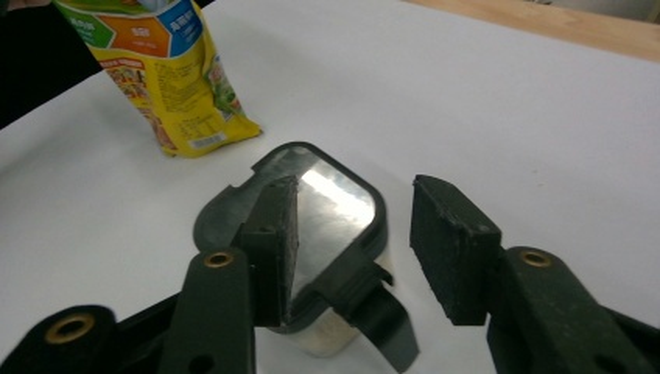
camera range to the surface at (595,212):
0.205 meters.
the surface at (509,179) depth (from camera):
0.232 meters.
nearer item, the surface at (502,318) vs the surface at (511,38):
The surface at (502,318).
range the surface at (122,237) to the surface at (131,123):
0.154 meters.
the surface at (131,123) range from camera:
0.375 meters.
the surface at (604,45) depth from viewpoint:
0.310 meters.
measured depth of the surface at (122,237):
0.282 meters.
